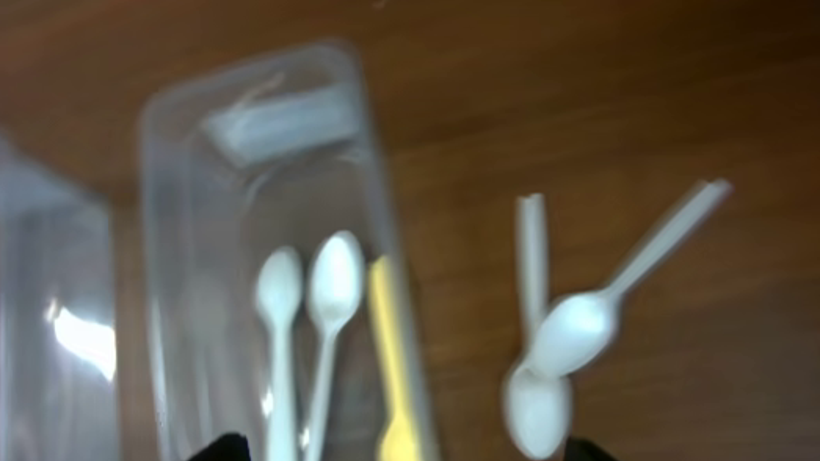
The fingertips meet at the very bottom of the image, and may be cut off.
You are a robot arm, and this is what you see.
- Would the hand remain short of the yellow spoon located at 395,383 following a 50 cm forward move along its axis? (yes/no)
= No.
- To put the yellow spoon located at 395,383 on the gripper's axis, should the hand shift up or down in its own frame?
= Down.
